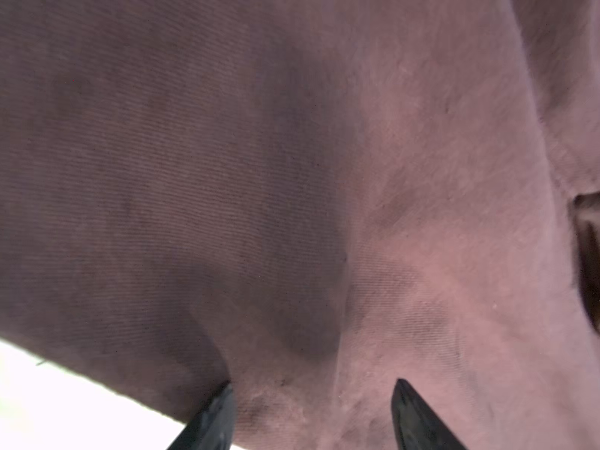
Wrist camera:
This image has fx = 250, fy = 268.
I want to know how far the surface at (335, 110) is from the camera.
It's 8.8 cm away.
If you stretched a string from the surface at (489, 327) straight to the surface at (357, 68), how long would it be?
Around 13.0 cm, point to point.
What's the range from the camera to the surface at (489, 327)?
Depth: 12.1 cm.
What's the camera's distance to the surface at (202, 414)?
It's about 7.3 cm away.
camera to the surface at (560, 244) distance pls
Its depth is about 12.1 cm.
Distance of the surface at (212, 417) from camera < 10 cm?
yes
